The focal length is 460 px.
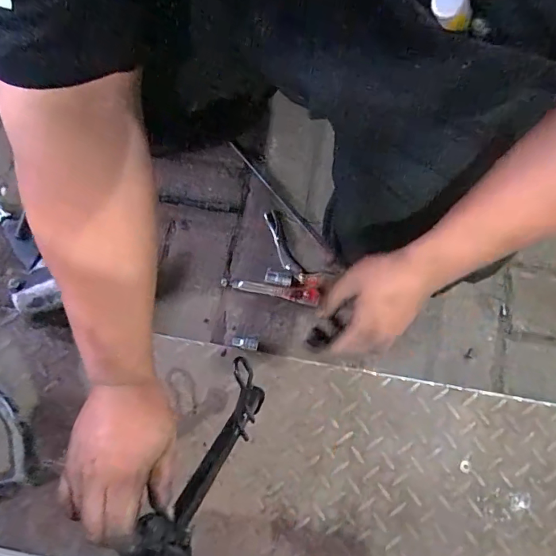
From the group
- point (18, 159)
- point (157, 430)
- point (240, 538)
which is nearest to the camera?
point (18, 159)

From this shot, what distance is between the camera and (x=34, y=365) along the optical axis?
2.206ft

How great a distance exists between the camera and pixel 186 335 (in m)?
0.696

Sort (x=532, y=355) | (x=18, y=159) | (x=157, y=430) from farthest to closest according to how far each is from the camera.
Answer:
(x=532, y=355), (x=157, y=430), (x=18, y=159)

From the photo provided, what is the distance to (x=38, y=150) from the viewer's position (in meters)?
0.313

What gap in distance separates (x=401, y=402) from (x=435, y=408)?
0.167ft

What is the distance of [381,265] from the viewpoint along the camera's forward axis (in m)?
0.435

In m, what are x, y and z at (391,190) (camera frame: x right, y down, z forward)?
(0.131, -0.101, 0.526)

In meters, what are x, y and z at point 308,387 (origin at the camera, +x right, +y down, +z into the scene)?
(0.045, 0.163, 0.679)

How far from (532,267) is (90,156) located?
67.6 centimetres

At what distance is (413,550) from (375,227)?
457 mm

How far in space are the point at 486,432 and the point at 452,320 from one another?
0.170m

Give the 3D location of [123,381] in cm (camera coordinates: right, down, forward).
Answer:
(-12.7, 8.5, 37.4)

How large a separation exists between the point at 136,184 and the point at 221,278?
370 mm

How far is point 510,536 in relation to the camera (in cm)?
64.2

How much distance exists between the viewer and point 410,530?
0.646 meters

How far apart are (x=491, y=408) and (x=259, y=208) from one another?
466 mm

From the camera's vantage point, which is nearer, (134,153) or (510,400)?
(134,153)

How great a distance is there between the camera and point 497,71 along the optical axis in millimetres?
420

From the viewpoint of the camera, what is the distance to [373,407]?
679mm

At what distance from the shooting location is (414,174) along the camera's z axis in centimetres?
51.0

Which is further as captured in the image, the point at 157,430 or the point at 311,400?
the point at 311,400
